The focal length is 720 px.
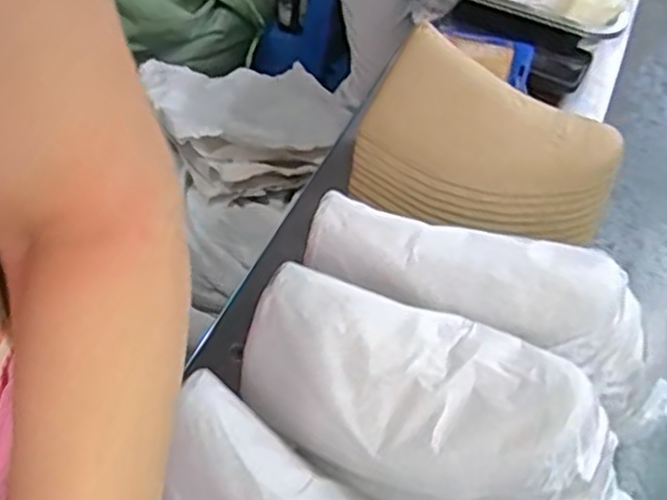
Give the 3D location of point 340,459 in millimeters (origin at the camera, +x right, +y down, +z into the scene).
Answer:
(3, 128, 437)

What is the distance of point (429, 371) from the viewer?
42.0 centimetres

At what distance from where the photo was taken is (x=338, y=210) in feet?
1.569

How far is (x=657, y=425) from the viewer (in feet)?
1.688

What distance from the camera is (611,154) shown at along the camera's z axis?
21.40 inches

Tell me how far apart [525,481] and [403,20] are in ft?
3.065

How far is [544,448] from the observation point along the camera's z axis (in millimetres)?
390

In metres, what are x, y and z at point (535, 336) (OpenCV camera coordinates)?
(0.119, 0.053, 0.448)

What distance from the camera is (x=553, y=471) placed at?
0.391 meters

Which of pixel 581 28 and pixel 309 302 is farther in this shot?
pixel 581 28

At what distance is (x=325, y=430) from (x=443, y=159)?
0.727 ft

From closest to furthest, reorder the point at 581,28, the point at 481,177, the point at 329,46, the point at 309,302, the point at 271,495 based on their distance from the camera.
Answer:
the point at 271,495, the point at 309,302, the point at 481,177, the point at 581,28, the point at 329,46

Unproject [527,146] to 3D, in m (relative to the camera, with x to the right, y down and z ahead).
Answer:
(0.138, -0.074, 0.544)

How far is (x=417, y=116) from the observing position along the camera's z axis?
544 millimetres

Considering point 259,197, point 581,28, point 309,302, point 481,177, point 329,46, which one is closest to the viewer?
point 309,302

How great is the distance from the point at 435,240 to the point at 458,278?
0.094 feet

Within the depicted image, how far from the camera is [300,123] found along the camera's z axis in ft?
3.703

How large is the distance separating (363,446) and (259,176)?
0.674m

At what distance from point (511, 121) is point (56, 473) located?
427mm

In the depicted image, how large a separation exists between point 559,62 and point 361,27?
483 millimetres

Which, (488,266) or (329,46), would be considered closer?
(488,266)

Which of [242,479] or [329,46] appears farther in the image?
[329,46]

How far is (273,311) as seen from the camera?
0.434m
